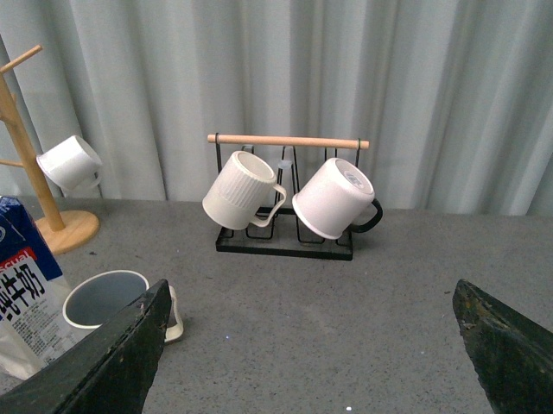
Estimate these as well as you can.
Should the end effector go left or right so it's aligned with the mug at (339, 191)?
In the photo, the mug at (339, 191) is found to the right of the gripper.

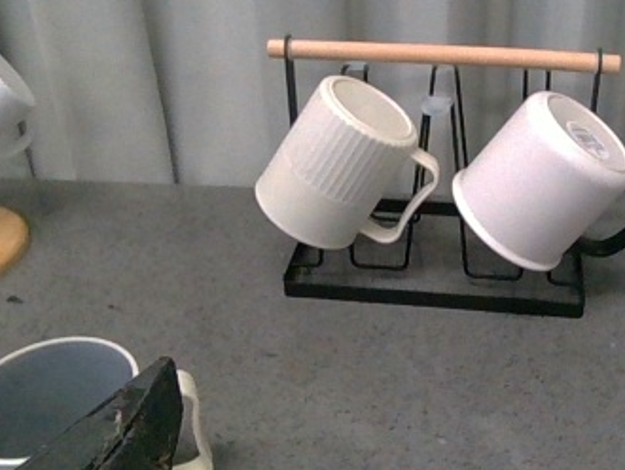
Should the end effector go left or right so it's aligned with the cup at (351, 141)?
In the photo, the cup at (351, 141) is found to the left of the gripper.

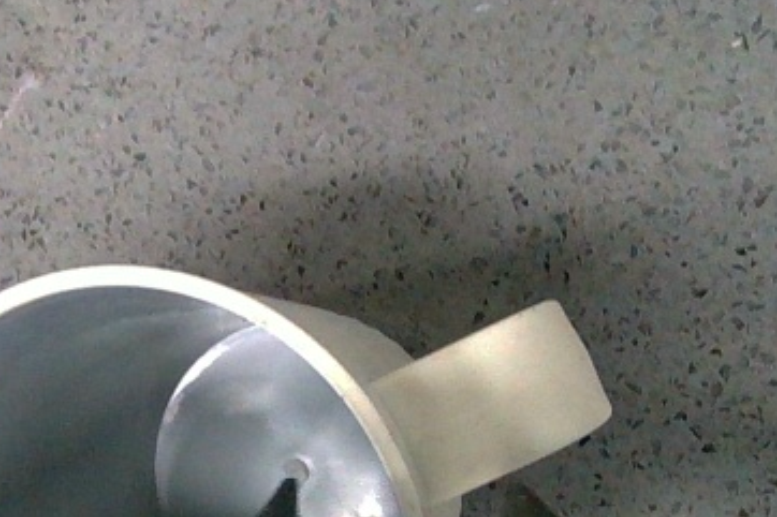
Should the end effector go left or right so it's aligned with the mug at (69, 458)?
In the photo, the mug at (69, 458) is found to the left of the gripper.

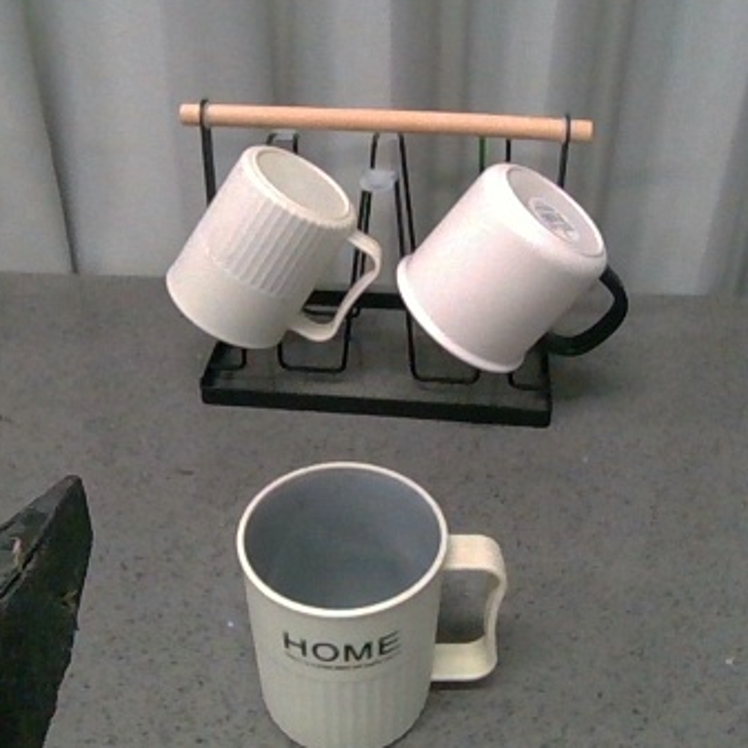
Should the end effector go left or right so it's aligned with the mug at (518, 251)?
In the photo, the mug at (518, 251) is found to the right of the gripper.

